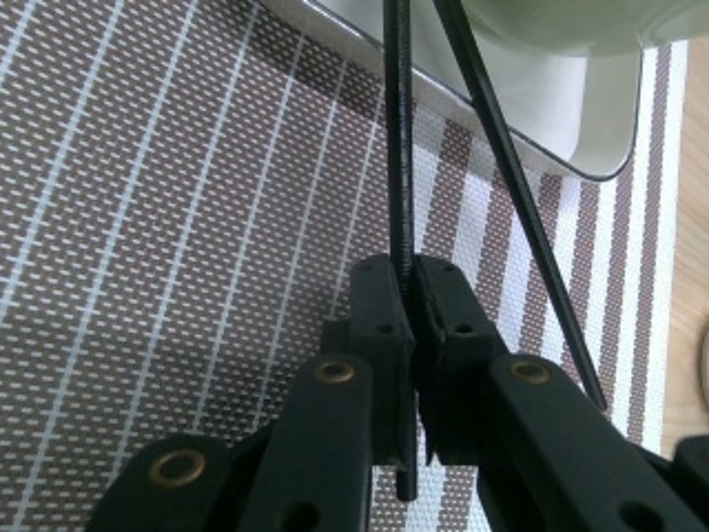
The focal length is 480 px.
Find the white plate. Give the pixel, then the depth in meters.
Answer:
(592, 123), 0.174 meters

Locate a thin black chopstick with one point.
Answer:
(395, 167)

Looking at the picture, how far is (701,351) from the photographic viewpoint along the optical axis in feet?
0.720

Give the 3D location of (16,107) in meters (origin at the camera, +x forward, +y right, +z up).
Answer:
(0.088, -0.062, 0.029)

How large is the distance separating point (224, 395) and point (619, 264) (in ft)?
0.524

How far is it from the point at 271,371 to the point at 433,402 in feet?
0.143

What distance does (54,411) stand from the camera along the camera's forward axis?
0.088 meters

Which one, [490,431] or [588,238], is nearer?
[490,431]

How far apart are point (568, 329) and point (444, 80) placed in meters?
0.080

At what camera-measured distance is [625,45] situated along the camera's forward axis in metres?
0.122

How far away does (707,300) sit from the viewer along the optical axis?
22.9 centimetres

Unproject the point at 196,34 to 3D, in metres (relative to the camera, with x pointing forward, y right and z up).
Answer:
(0.106, -0.035, 0.051)

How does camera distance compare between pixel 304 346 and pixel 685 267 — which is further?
pixel 685 267

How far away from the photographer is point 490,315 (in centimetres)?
14.8

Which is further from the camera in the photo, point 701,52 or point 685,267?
point 701,52

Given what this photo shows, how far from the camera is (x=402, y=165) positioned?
95 millimetres

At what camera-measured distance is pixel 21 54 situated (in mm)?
88

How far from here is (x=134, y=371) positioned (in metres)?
0.095

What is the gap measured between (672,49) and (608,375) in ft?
0.539
